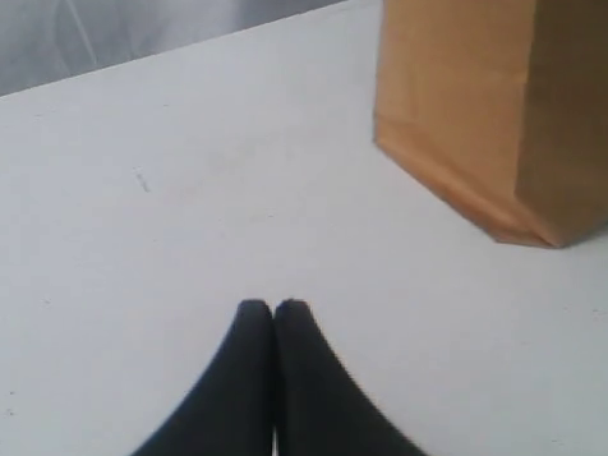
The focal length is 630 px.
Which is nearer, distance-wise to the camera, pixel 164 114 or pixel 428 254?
pixel 428 254

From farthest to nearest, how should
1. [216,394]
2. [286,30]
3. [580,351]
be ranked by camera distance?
[286,30]
[580,351]
[216,394]

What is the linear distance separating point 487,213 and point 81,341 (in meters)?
0.26

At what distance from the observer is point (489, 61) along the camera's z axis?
326mm

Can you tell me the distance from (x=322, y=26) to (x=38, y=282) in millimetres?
442

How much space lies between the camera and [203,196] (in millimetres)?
461

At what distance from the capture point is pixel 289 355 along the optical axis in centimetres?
9.5

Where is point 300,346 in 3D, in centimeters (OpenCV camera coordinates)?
(-0.1, 1.8, 9.8)

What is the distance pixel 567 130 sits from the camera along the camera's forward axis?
0.34 metres

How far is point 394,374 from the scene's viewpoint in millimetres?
323

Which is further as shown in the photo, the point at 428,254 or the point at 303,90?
the point at 303,90

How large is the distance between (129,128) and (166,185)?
0.367ft

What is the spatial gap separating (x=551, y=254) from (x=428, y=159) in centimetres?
10.1

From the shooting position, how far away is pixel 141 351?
34.9 centimetres

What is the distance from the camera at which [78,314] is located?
37.8cm

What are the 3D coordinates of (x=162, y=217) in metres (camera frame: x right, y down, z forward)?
(-0.101, -0.007, 0.446)

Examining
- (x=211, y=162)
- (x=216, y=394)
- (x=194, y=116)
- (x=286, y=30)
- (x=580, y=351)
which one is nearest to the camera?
(x=216, y=394)

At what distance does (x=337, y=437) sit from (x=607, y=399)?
26.6cm

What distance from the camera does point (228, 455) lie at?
0.07 meters

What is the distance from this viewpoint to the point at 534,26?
0.966 ft

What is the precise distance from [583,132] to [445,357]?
0.14m

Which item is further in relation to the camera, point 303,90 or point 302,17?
point 302,17

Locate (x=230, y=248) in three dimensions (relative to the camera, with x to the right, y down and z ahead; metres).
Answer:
(-0.048, 0.013, 0.410)
